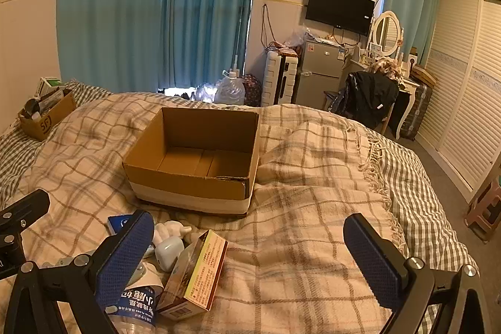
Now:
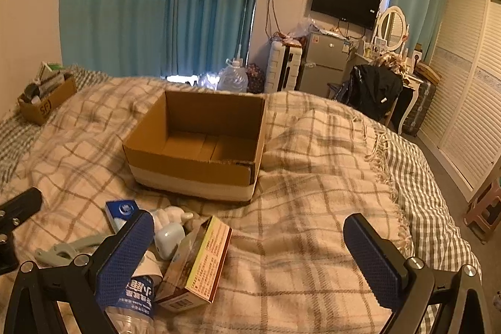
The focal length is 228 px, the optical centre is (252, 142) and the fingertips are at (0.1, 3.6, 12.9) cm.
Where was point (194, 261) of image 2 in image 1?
[192, 272]
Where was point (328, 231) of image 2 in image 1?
[319, 242]
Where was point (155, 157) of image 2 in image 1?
[153, 173]
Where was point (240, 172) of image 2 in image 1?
[235, 187]
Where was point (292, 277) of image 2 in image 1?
[285, 286]
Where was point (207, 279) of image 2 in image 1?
[204, 289]
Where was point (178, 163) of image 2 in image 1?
[175, 179]
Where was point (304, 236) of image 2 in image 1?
[296, 248]
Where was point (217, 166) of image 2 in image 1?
[213, 182]
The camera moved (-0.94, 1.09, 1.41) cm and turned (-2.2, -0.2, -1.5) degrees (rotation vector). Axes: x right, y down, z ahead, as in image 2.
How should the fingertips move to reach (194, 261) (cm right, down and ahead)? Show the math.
Match in image 1: (192, 272)
Lens distortion: too large to triangulate
Depth ≈ 19.6 cm
Right of the camera ≈ -5.6 cm
Down from the camera ≈ 11.6 cm
From the fingertips = (right, down, depth) - fingertips = (-5.6, 11.6, 19.6) - (0.1, 3.6, 12.9) = (-5.7, 8.0, 6.7) cm
Would closing now pinch that exact spot? no
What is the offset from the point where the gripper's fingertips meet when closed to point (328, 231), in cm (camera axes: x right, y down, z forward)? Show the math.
Match in image 1: (319, 242)
Lens distortion: noticeable, but triangulation still works here
Corrected for the turn = (319, 242) rotated by (2.2, 0.2, 1.5) degrees = (316, 234)
Parallax in x = 316 - 328 = -12 px
Pixels from centre = 316 - 252 = 64 px
Depth = (focal length × move right - pixels from centre × move ahead) / parallax = (228 × (-0.94) - 64 × 1.41) / (-12) = (-214.32 - 90.24) / (-12) = -304.56 / (-12) = 25.4 cm
Right of the camera ≈ 9.3 cm
Down from the camera ≈ 10.9 cm
From the fingertips = (right, down, depth) - fingertips = (9.3, 10.9, 25.4) - (0.1, 3.6, 12.9) = (9.2, 7.3, 12.5) cm
Would closing now pinch that exact spot? no
